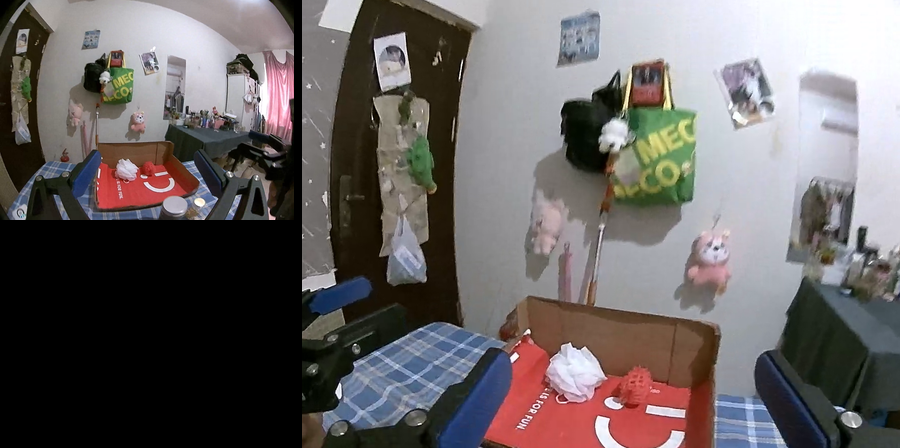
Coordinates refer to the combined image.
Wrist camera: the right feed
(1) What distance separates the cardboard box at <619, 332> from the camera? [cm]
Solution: 54.5 cm
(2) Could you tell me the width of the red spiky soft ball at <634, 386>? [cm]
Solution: 5.4 cm
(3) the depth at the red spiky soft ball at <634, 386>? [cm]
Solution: 47.3 cm
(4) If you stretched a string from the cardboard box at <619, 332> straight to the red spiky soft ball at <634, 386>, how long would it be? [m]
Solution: 0.107 m
